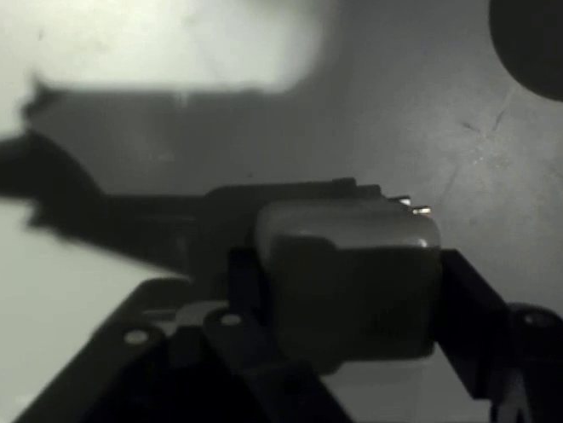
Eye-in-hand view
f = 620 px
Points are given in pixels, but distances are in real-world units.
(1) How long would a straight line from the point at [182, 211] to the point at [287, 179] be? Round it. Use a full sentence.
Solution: The distance separating the point at [182, 211] and the point at [287, 179] is roughly 3 centimeters.
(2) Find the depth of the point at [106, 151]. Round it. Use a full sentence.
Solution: The camera's distance to the point at [106, 151] comes out to 17 centimeters.
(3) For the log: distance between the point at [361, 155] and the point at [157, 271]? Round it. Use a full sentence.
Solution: Going straight from the point at [361, 155] to the point at [157, 271] covers 7 centimeters.
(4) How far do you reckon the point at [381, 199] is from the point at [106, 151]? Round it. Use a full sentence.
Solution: The distance of the point at [381, 199] from the point at [106, 151] is about 8 centimeters.
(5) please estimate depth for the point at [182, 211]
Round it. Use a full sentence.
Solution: The range from the camera to the point at [182, 211] is 17 centimeters.
